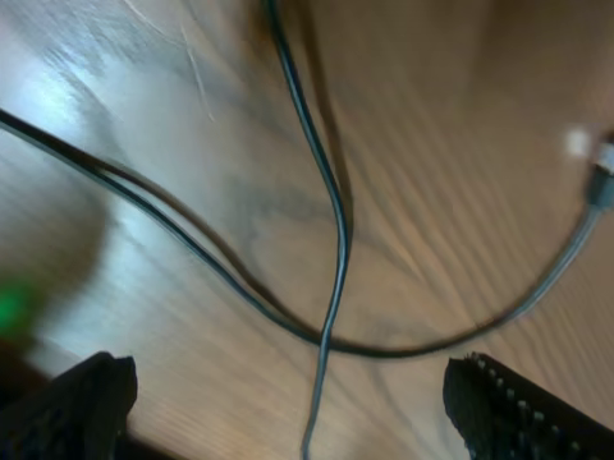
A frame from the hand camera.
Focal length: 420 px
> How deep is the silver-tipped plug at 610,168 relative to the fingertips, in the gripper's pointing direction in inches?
around 4.6 in
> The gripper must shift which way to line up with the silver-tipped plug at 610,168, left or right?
right
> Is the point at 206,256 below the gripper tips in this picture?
no
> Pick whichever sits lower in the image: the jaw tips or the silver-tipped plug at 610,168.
the jaw tips
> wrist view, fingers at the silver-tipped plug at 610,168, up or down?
up
